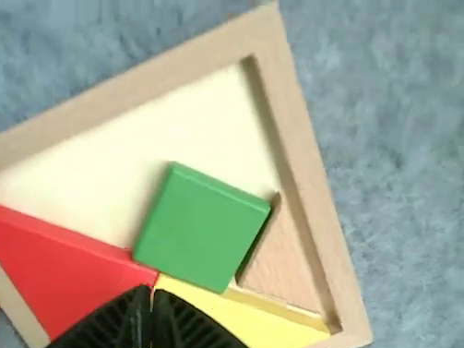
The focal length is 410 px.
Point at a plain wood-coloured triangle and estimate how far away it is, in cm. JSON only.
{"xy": [279, 265], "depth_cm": 14.9}
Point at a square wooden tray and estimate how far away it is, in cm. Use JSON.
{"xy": [307, 174], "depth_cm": 13.0}
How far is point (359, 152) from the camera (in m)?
0.14
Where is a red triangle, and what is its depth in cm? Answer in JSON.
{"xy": [62, 265], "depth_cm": 14.2}
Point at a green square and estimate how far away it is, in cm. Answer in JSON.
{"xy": [202, 225], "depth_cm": 13.7}
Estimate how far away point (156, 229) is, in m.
0.14
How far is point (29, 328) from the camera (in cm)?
15.3
